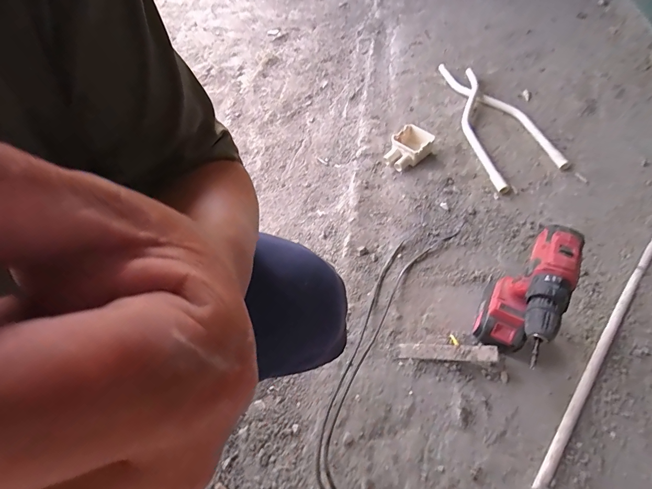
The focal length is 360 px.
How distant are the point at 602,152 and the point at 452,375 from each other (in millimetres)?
644

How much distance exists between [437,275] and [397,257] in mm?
87

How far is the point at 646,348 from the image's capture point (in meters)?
0.601

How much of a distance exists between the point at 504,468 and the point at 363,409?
222 mm

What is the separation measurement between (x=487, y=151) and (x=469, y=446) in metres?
0.687

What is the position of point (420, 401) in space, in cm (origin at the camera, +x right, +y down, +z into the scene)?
(15.8, 26.2, 59.1)

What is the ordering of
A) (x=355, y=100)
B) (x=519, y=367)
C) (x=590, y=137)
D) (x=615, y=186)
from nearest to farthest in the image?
(x=519, y=367) < (x=615, y=186) < (x=590, y=137) < (x=355, y=100)

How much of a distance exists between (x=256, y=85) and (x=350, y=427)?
3.529 feet

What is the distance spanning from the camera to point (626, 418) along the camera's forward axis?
0.550 m

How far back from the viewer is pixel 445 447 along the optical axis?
55.4 centimetres

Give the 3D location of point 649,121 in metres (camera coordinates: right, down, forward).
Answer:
(0.780, -0.296, 0.857)

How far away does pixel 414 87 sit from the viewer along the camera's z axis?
1.159m

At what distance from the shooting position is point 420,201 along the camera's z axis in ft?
2.730

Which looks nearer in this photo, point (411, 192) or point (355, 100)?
point (411, 192)

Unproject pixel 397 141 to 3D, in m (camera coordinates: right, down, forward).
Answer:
(0.180, -0.259, 0.894)

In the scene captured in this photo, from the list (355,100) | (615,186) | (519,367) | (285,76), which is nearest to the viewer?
(519,367)

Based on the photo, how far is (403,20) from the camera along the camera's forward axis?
143.9 cm

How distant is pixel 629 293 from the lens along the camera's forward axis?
0.649 m

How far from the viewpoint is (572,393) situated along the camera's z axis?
0.572 meters

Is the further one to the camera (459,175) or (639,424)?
(459,175)

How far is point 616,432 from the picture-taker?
0.542m

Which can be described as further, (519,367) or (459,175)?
(459,175)

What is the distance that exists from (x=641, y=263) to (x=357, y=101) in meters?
0.824
